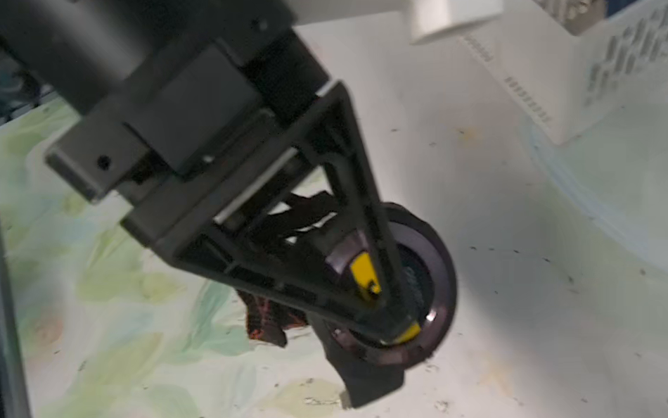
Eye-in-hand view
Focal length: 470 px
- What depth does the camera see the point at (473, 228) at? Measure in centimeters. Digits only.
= 34.3
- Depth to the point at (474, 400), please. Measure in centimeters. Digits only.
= 27.9
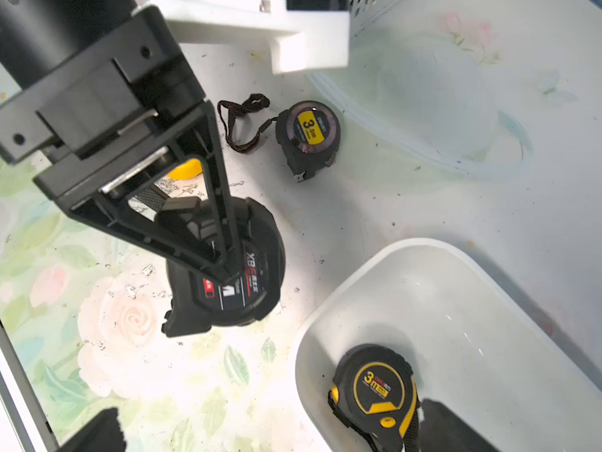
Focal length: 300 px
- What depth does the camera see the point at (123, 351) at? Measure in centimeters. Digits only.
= 26.6
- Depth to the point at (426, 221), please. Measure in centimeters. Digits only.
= 32.2
